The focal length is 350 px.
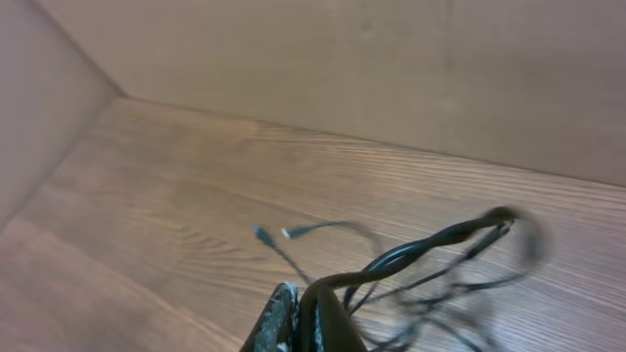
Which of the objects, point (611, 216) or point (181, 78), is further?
point (181, 78)

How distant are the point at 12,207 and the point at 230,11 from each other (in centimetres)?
73.7

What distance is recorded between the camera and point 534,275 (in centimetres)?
43.8

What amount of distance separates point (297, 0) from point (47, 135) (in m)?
0.77

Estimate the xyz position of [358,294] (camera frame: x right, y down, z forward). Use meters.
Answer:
(0.063, 0.165, 0.490)

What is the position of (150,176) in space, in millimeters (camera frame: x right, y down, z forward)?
(-346, 1, 746)

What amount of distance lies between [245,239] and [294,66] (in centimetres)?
29.4

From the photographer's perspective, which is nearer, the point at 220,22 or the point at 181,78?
the point at 220,22

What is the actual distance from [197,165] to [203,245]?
0.613 feet

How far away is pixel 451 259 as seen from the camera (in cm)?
47.8

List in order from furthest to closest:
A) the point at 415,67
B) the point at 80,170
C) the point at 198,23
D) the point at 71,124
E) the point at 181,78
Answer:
1. the point at 71,124
2. the point at 80,170
3. the point at 181,78
4. the point at 198,23
5. the point at 415,67

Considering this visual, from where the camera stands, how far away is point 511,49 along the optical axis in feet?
1.22

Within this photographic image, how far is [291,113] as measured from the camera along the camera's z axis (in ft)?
2.17

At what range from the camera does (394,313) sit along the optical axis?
0.46 meters

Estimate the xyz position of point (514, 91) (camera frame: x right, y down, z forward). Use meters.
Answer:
(0.240, -0.101, 0.414)

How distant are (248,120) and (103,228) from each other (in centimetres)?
36.7

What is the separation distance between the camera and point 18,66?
0.78 meters

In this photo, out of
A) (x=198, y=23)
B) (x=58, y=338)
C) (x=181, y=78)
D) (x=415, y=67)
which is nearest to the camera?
(x=415, y=67)

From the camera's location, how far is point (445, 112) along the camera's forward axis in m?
0.49

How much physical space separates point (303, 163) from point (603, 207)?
1.462 feet

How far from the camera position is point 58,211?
0.77 metres

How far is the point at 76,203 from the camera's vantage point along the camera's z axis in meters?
0.77

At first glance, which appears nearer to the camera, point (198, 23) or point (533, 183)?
point (533, 183)
